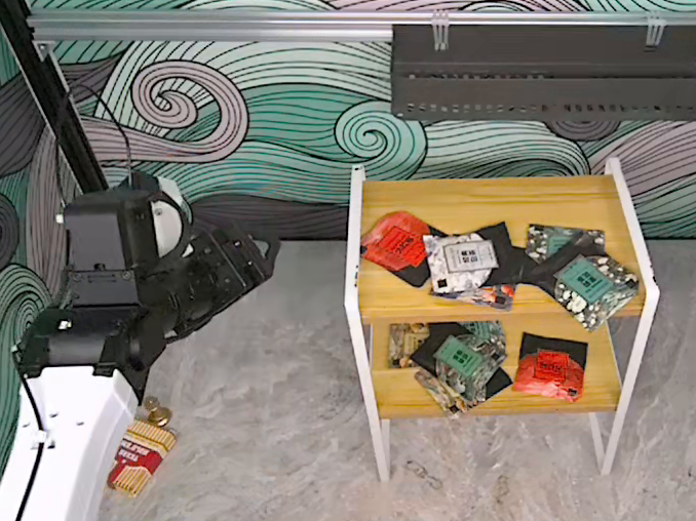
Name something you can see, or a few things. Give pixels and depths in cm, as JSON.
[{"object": "jasmine tea bag lower shelf", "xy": [462, 365], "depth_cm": 86.3}]
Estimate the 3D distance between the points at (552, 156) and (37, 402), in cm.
86.8
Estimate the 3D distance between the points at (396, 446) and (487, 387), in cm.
20.4
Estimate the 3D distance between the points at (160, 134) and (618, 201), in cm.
71.8
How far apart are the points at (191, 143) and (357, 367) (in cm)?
56.7
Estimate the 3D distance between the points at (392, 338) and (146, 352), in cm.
38.9
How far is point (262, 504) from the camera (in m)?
0.943
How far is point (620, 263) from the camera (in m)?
0.736
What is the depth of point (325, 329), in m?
1.127
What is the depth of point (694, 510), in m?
0.935
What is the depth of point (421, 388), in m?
0.863
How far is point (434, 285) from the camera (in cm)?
72.4
